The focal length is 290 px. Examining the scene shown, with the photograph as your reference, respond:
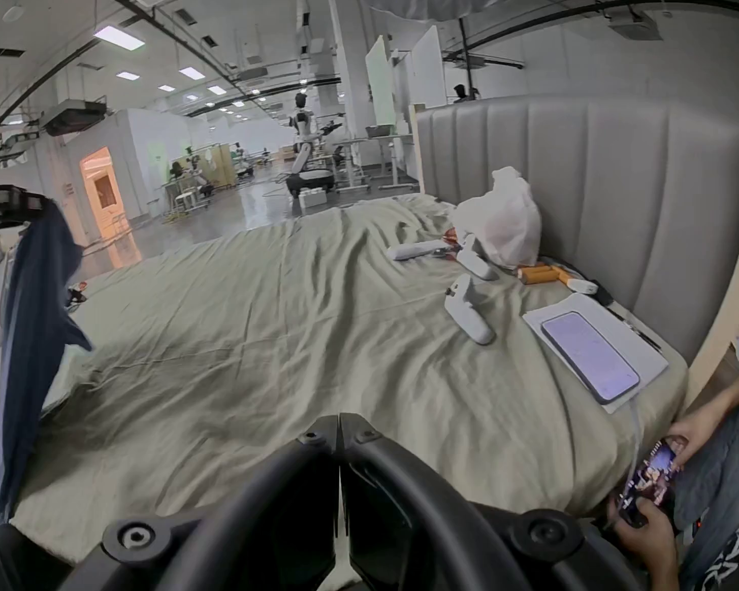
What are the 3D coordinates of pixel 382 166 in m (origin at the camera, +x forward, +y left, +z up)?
(4.667, -0.256, 2.216)

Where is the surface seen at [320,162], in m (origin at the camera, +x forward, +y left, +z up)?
(4.558, 0.806, 2.279)

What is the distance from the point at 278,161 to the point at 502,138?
22.638 feet

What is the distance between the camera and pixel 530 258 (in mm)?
520

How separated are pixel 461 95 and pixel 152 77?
722.6cm

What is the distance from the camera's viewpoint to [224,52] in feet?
16.188

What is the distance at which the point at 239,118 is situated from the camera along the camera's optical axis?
19.657 feet

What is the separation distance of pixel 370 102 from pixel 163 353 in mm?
5864

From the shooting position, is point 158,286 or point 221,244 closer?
point 158,286

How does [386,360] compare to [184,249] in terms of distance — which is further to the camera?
[184,249]

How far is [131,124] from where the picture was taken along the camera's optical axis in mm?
4269

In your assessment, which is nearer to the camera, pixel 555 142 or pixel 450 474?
pixel 450 474

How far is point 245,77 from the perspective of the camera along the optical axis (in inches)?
217.69

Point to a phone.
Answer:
[652, 475]

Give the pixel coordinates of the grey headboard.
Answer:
(620,175)

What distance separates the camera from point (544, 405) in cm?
28.4

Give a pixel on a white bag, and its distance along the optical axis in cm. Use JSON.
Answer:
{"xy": [499, 217], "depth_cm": 51.7}

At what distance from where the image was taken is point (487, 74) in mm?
6797

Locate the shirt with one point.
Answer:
[26,334]

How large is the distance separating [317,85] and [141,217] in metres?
5.375

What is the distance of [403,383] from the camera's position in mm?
349
